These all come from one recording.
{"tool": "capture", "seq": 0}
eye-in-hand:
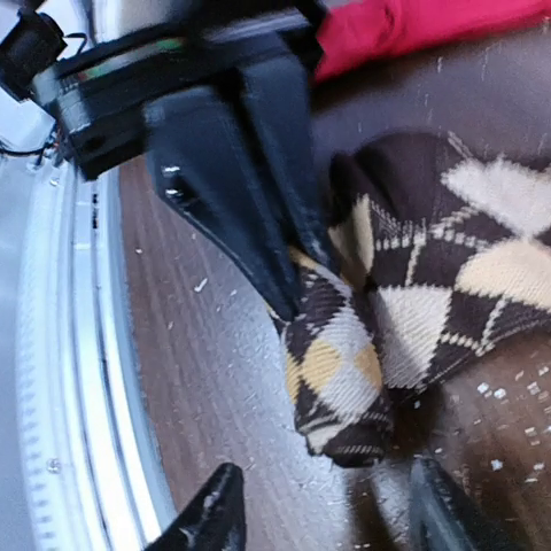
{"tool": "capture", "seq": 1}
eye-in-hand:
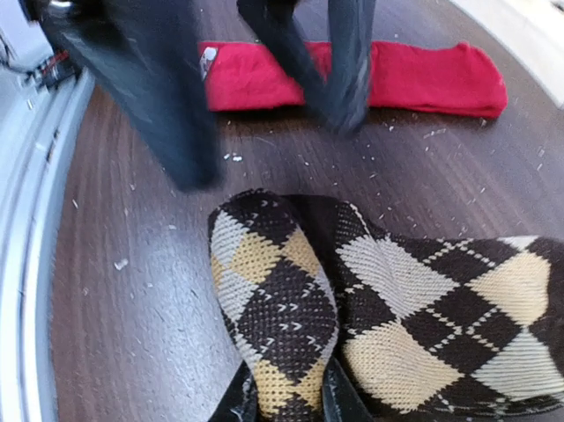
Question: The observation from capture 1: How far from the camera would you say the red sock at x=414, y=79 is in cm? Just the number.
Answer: 17.8

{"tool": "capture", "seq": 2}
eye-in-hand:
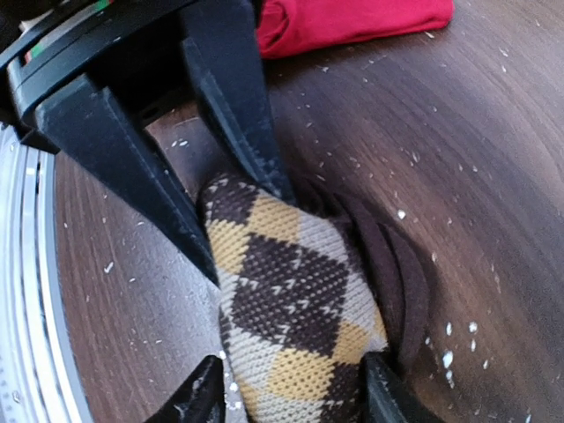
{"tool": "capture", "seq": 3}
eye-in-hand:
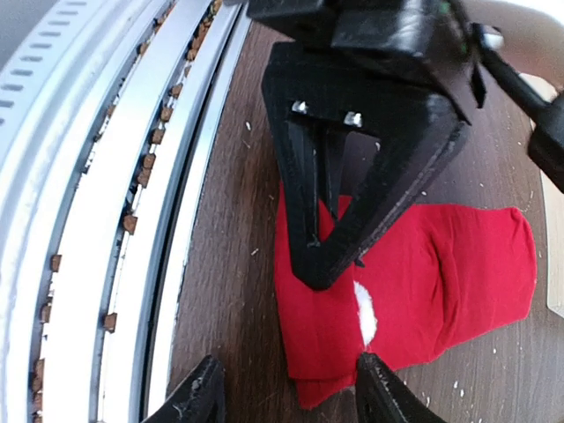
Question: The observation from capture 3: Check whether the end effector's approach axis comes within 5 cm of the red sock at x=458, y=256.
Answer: nope

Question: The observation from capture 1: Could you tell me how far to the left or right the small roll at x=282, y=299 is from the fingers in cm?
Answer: 0.3 to the left

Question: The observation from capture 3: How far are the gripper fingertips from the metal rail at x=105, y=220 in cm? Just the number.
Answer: 9.4

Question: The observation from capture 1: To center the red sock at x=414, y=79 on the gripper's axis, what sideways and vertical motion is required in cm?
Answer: 8.6 to the right / 9.7 up

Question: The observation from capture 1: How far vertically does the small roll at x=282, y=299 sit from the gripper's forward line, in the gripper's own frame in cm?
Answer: 3.4 up

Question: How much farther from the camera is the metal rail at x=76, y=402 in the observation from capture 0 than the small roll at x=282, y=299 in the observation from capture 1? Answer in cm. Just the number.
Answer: 12.1

